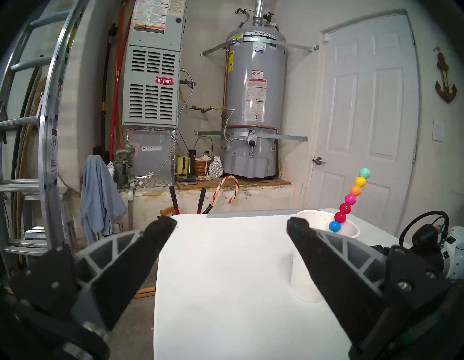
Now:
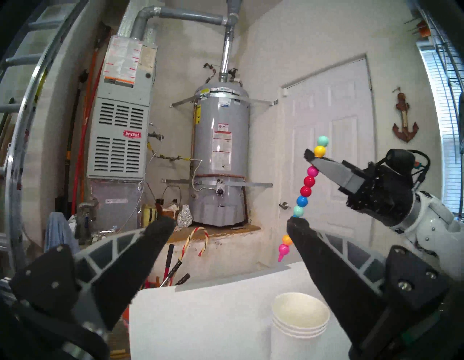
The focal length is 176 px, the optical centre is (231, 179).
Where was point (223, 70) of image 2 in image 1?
[258, 14]
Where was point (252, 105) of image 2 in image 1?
[289, 51]
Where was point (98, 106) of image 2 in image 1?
[130, 54]
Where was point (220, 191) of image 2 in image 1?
[252, 142]
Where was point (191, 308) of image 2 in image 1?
[222, 231]
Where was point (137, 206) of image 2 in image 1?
[171, 154]
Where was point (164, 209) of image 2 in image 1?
[196, 159]
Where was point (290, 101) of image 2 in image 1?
[332, 47]
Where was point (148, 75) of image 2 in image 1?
[178, 20]
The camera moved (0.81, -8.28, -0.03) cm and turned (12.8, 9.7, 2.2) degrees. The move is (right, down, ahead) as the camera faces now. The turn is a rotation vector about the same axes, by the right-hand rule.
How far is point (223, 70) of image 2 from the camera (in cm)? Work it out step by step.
Same point in image 1: (258, 14)
Lens distortion: too large to triangulate
Depth by eye ≈ 193.9 cm
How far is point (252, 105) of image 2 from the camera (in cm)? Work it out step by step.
Same point in image 1: (289, 51)
Lens distortion: too large to triangulate
Depth by eye ≈ 204.5 cm
